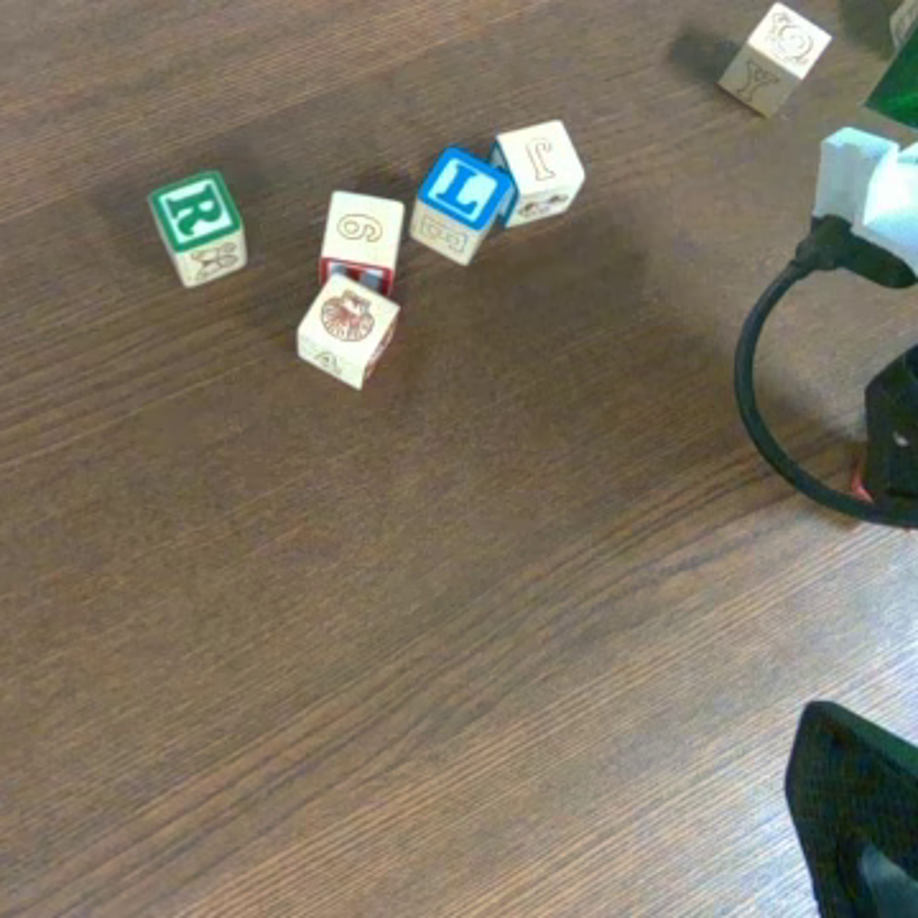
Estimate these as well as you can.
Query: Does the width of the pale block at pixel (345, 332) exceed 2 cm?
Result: yes
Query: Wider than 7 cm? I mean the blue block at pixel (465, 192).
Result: no
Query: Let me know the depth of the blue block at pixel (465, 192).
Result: I'd estimate 34.2 cm.
